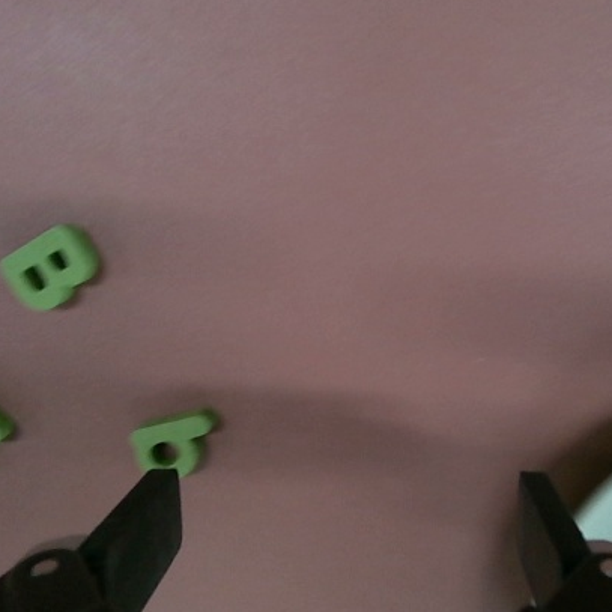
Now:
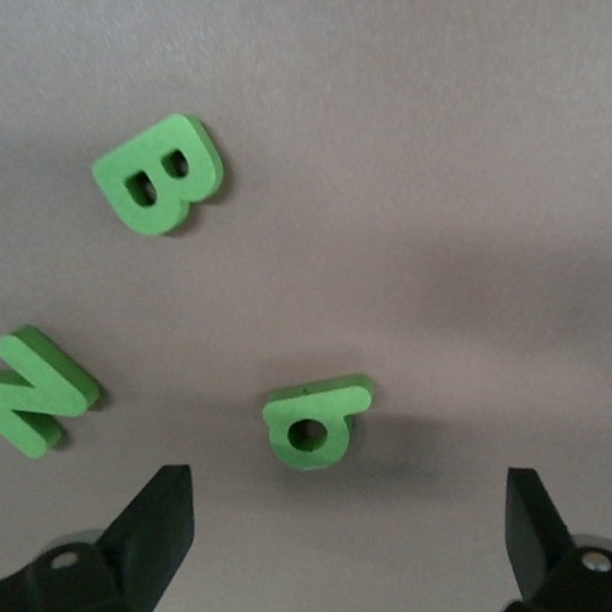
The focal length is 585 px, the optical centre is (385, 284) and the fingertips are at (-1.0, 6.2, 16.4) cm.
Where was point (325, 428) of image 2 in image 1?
[177, 448]
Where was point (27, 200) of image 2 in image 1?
out of view
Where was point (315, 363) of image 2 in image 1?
[171, 399]
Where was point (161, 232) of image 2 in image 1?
[51, 307]
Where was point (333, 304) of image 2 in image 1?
[182, 355]
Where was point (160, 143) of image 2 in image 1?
[46, 246]
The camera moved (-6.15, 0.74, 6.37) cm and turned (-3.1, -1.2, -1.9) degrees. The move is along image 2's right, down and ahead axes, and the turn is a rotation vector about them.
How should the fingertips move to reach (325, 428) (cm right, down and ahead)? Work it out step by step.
Same point in image 1: (177, 448)
Lens distortion: small
Corrected for the turn = (177, 448) rotated by (3.1, 1.2, 1.9) degrees = (189, 407)
Shift in x = 189 - 325 = -136 px
Pixels from centre = 189 - 385 = -196 px
Depth = (focal length × move right - pixels from centre × move ahead) / shift = (585 × (-6.15) - (-196) × 6.37) / (-136) = (-3597.75 - (-1248.52)) / (-136) = -2349.23 / (-136) = 17.3 cm
Right of the camera = (x - centre x) × depth / focal length = (325 - 385) × 17.3 / 585 = -1.8 cm
Down from the camera = (y - centre y) × depth / focal length = (428 - 284) × 17.3 / 585 = 4.3 cm
From the fingertips = (right, down, depth) - fingertips = (-1.8, 4.3, 17.3) - (-1.0, 6.2, 16.4) = (-0.8, -1.9, 0.9) cm
Would closing now pinch that exact spot? no
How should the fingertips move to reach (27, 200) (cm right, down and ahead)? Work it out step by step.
Same point in image 1: out of view, so can't triangulate
Depth ≈ 16.6 cm
Right of the camera = (x - centre x) × depth / focal length = (27 - 385) × 16.6 / 585 = -10.2 cm
Down from the camera = (y - centre y) × depth / focal length = (200 - 284) × 16.6 / 585 = -2.4 cm
From the fingertips = (right, down, depth) - fingertips = (-10.2, -2.4, 16.6) - (-1.0, 6.2, 16.4) = (-9.2, -8.6, 0.2) cm
Would closing now pinch that exact spot? no
